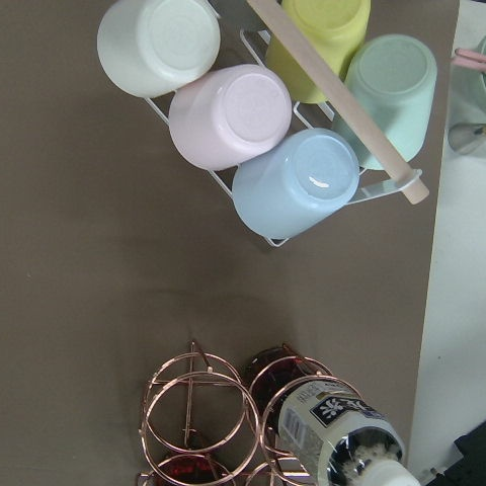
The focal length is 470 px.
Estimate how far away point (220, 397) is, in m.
0.46
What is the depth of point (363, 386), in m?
0.47
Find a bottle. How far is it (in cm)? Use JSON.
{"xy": [345, 444], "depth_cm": 28.6}
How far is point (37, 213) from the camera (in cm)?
44.3
